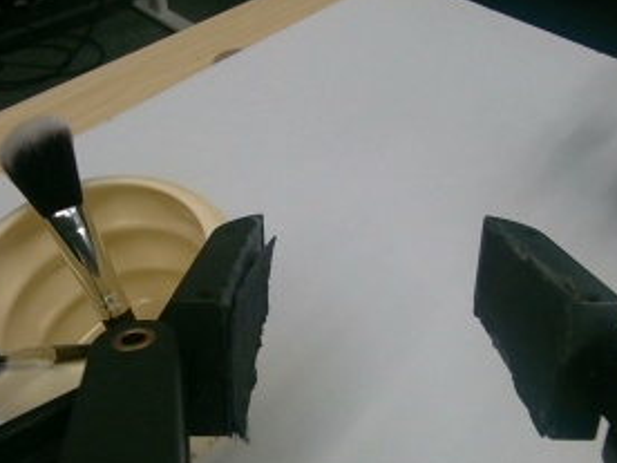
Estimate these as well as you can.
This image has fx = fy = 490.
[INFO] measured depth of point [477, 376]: 10.1 inches.
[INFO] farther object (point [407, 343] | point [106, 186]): Point [407, 343].
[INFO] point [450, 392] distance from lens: 9.9 inches.
